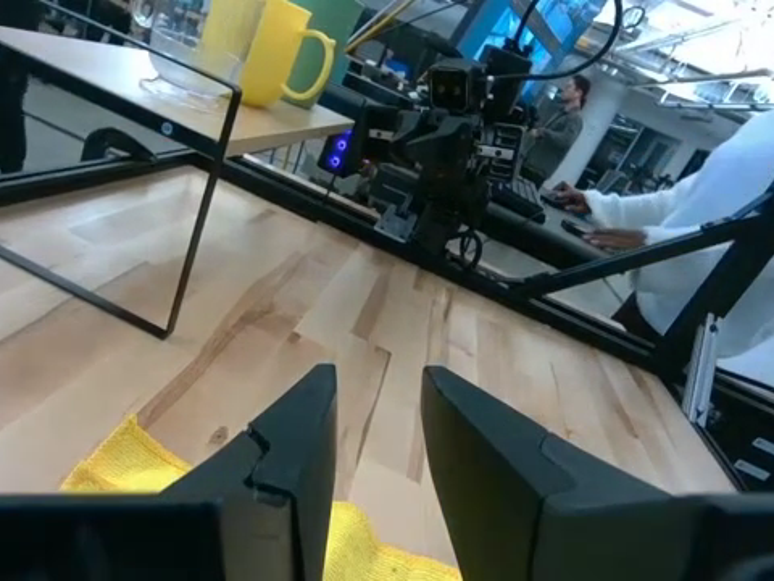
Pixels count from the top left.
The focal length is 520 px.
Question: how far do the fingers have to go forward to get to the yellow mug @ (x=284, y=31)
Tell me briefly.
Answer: 38.9 centimeters ahead.

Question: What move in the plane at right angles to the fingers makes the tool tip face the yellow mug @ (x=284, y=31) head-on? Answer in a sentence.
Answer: Slide 5.3 centimeters to the left and 11.5 centimeters up.

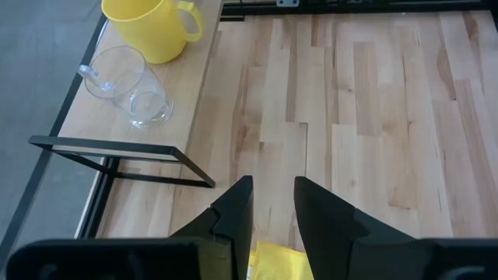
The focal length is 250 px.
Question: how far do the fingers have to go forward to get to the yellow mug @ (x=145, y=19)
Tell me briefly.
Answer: 23.4 centimeters ahead.

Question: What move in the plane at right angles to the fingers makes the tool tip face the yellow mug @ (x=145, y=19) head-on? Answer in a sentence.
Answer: Slide 13.7 centimeters to the left and 9.1 centimeters up.

